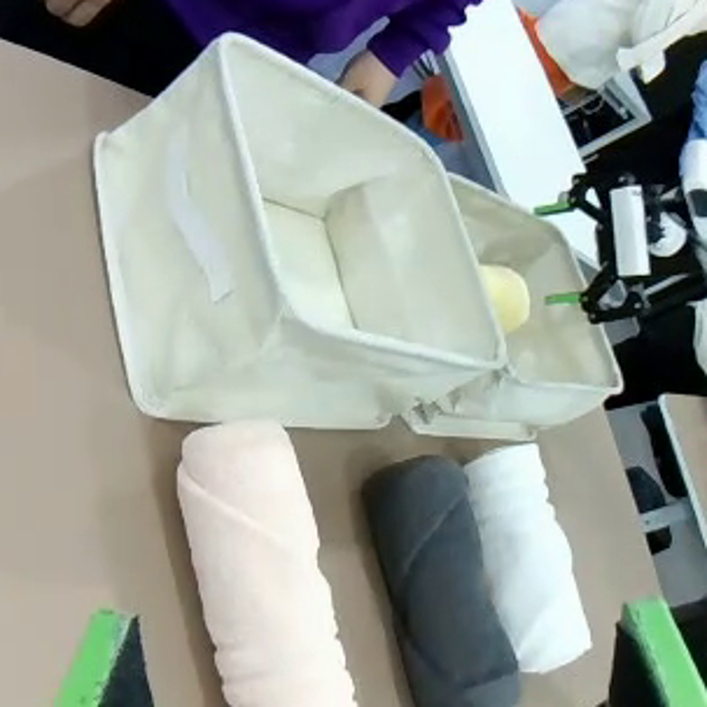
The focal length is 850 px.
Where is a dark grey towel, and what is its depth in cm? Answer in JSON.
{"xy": [456, 649], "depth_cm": 60.4}
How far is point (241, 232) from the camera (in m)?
0.48
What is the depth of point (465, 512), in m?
0.66
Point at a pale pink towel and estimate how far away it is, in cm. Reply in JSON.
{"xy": [243, 498], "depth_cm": 48.8}
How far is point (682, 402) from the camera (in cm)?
213.8
